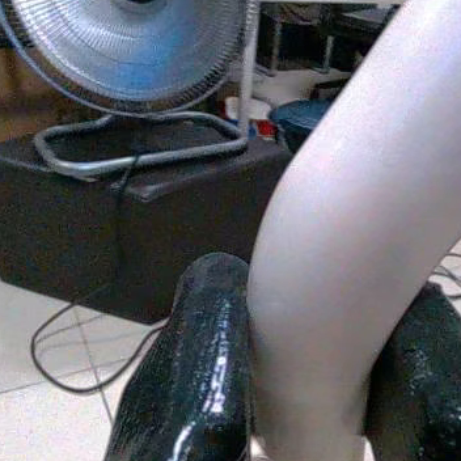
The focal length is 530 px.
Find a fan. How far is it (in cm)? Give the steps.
Location: (132, 21)
Edge pixels: (21, 54), (240, 54)
Apparent size = 240 − 21 = 219 px
Real size ≈ 35.5 cm
Depth = focal length × real size / apparent size = 530 × 35.5 / 219 = 85.9 cm
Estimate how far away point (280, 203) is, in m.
0.072
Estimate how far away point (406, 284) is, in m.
0.067
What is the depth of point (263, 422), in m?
0.079
